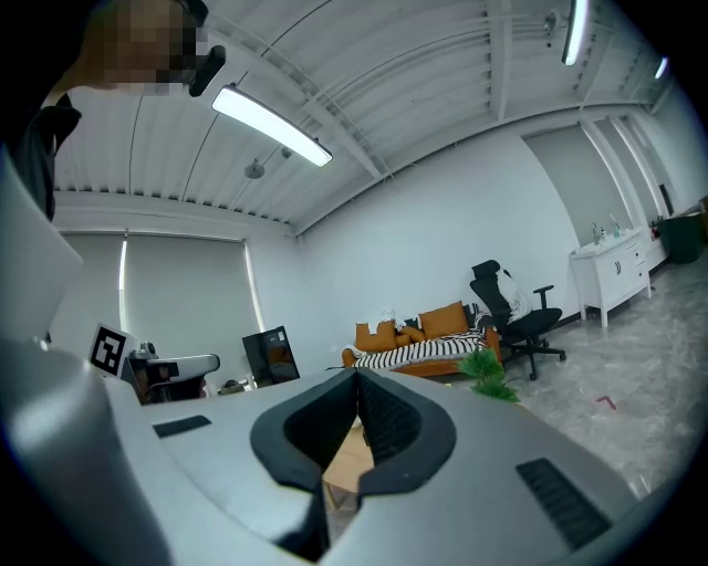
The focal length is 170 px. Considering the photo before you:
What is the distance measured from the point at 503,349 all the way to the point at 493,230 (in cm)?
133.1

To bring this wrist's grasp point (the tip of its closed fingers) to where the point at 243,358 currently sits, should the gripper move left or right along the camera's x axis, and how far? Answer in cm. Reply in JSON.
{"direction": "left", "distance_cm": 149.2}

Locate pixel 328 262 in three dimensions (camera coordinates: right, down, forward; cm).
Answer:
(-49.0, -37.1, 286.7)

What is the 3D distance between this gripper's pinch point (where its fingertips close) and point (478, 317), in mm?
1892

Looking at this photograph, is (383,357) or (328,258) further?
(328,258)

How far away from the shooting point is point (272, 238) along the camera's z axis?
2739 mm

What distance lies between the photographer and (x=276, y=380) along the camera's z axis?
5.154 ft

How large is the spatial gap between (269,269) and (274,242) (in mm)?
542

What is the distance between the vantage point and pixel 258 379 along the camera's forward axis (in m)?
1.670

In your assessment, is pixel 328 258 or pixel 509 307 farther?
pixel 328 258

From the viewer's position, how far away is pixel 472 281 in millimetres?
1656

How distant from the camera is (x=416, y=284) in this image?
6.967ft

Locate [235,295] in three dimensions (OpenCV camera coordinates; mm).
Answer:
(-1722, 169, 2074)

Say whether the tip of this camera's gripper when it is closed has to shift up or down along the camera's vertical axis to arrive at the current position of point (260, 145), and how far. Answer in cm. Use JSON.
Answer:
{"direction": "up", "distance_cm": 152.6}

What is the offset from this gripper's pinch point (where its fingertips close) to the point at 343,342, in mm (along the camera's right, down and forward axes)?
(-210, 947, 2662)

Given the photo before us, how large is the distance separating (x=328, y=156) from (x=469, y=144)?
6.305 feet

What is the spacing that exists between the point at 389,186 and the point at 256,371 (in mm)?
3060

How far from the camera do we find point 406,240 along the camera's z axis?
216.8cm

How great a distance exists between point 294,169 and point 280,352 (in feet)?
7.415

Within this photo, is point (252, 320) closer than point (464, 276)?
No

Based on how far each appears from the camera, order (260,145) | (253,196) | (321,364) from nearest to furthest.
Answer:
(260,145) < (253,196) < (321,364)

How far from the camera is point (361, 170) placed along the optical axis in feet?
7.203

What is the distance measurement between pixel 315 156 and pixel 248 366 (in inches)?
103.84

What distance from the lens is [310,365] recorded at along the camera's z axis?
2.550 meters

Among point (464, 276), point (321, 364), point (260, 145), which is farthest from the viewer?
point (321, 364)

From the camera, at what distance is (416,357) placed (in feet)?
5.076

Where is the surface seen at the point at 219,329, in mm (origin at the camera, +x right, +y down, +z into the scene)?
(-1755, 594, 1759)
